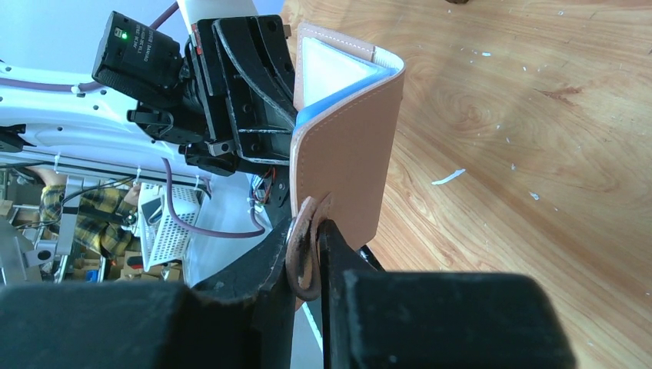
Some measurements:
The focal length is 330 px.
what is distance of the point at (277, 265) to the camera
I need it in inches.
It's about 3.7 in away.
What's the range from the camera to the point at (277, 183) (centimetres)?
Maybe 53.6 cm.
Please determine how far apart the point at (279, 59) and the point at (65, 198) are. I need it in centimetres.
About 76.6 cm, straight-line.
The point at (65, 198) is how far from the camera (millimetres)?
About 747 mm.
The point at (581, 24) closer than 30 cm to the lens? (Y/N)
Y
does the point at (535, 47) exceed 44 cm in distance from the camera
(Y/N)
N
